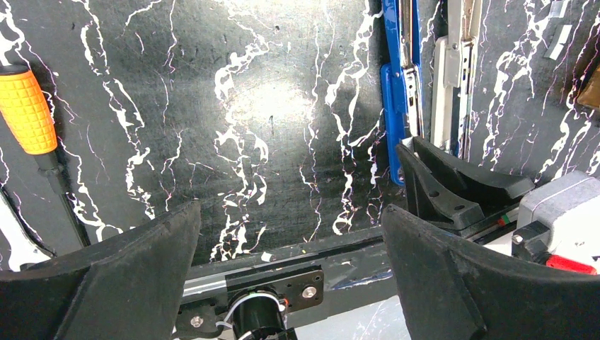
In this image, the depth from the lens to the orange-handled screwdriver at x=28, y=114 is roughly 220 millimetres.
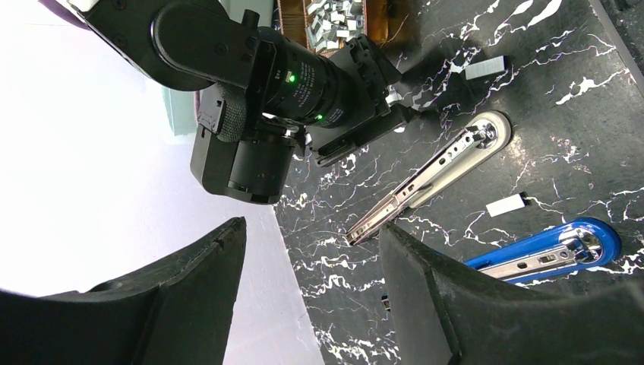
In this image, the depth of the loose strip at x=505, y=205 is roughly 301 millimetres.
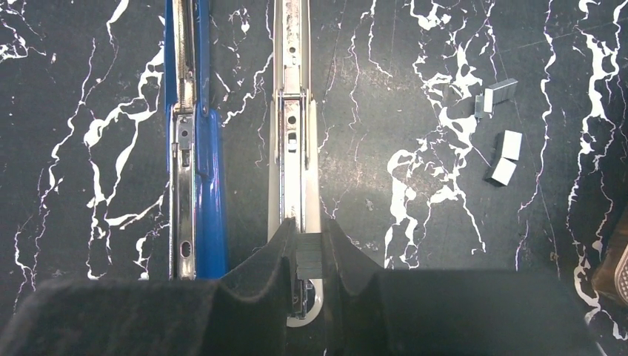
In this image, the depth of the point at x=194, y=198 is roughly 195 millimetres.
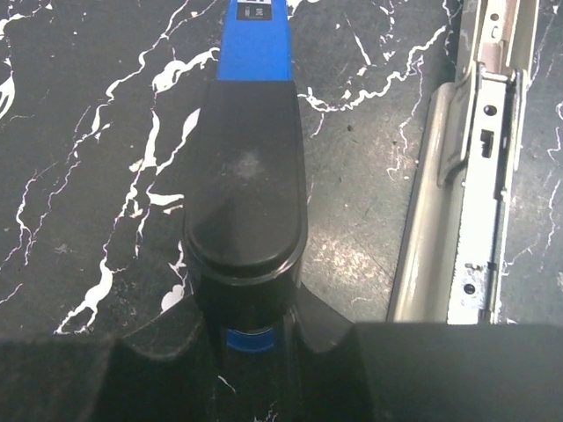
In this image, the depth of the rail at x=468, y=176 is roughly 145 millimetres.
